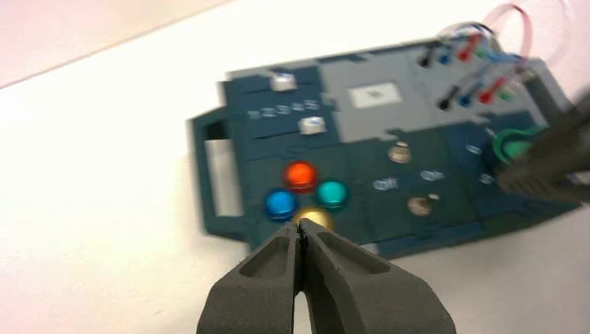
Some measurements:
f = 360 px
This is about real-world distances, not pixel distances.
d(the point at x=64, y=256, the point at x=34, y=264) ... 3.3 centimeters.
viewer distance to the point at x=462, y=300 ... 37.1 centimeters.
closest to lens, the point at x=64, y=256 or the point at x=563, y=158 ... The point at x=563, y=158.
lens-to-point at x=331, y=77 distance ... 38.6 centimeters.
